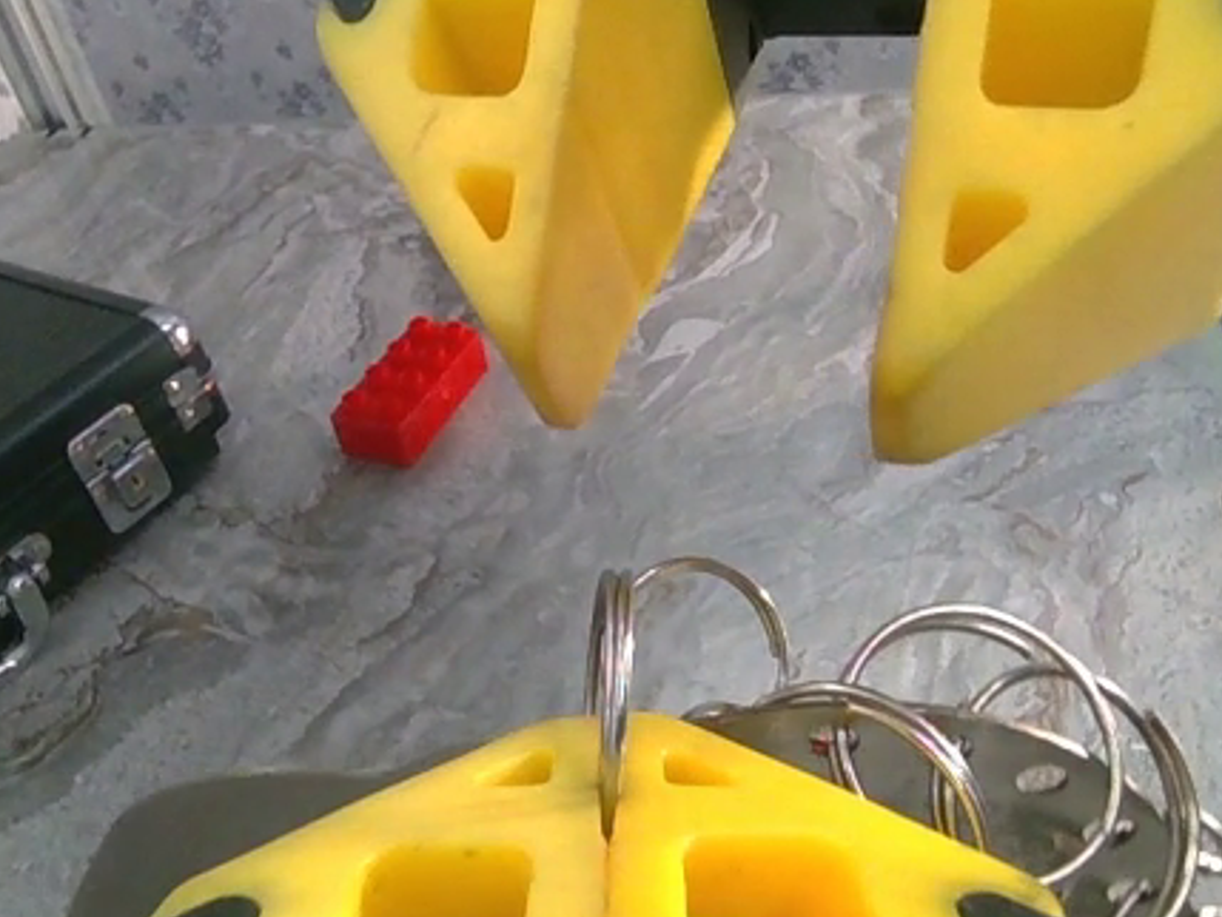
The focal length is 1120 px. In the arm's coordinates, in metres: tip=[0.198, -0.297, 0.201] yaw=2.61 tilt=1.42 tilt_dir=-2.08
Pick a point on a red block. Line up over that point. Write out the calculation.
Red block: pixel (388, 420)
Where the gripper would land: below the image
Offset right in the image ~ -0.102 m
Offset up in the image ~ 0.268 m
Image right, in the arm's axes = (cos(yaw), sin(yaw)) = (cos(2.61), sin(2.61)) = (-0.862, 0.507)
Image up, in the arm's axes = (-sin(yaw), cos(yaw)) = (-0.507, -0.862)
Move = offset right * image right + offset up * image up = -0.102 * (-0.862, 0.507) + 0.268 * (-0.507, -0.862) = (-0.048, -0.283) m
Goal = tip + move = (0.198, -0.297) + (-0.048, -0.283) = (0.150, -0.580) m
Length of the move = sqrt((-0.048)**2 + (-0.283)**2) = 0.287 m
Lined up before the move (within 0.02 m)? 0.287 >= 0.02, so no
